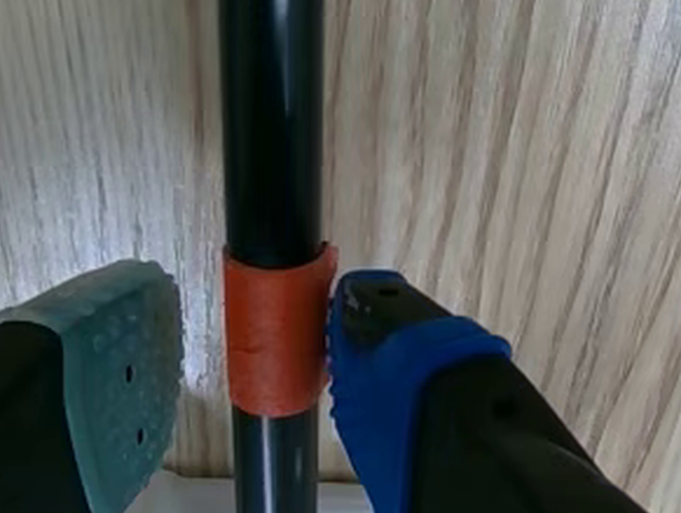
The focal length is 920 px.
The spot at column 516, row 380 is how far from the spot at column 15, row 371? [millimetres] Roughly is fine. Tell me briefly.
Just about 45 mm.
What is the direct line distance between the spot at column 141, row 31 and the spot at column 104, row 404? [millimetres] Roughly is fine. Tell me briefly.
Estimated: 50 mm.
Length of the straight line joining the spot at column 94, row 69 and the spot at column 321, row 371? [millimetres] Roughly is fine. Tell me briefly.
Approximately 52 mm.
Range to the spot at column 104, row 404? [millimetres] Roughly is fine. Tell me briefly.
Roughly 96 mm from the viewpoint.
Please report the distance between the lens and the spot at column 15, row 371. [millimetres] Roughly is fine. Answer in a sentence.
The spot at column 15, row 371 sits about 82 mm away.
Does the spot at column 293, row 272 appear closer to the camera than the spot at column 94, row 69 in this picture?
Yep.
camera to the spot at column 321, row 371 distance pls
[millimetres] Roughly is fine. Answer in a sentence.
It's 105 mm away.
